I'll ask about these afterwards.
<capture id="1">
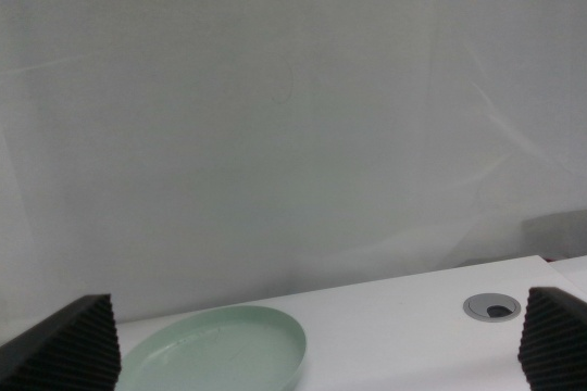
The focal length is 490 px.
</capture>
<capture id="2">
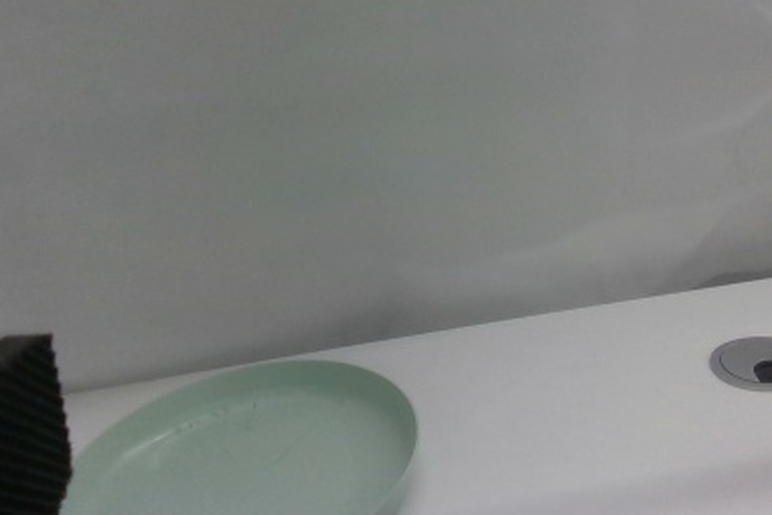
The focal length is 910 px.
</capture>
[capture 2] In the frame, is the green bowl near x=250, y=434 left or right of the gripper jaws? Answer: left
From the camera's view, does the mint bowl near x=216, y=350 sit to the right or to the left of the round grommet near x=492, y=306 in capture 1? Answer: left
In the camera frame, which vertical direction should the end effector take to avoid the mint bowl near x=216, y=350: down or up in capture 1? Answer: up
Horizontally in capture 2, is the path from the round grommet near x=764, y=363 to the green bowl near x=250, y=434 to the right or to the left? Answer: left
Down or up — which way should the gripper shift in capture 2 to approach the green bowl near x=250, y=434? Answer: down
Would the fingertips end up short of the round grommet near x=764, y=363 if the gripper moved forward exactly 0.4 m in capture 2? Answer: no
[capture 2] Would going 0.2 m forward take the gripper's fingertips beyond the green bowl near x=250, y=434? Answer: no
